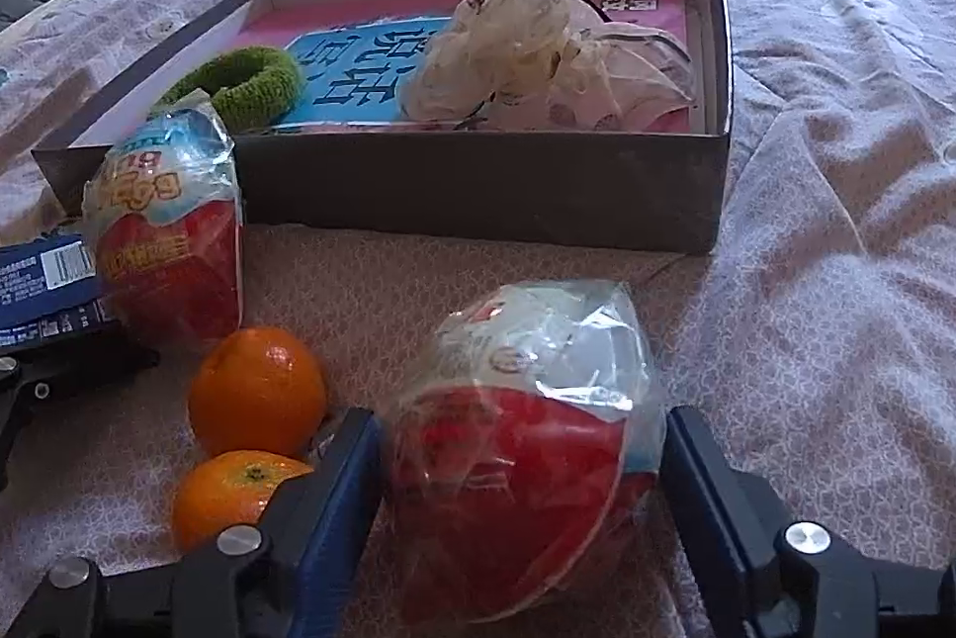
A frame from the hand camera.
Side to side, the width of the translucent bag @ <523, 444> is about 4.7 centimeters.
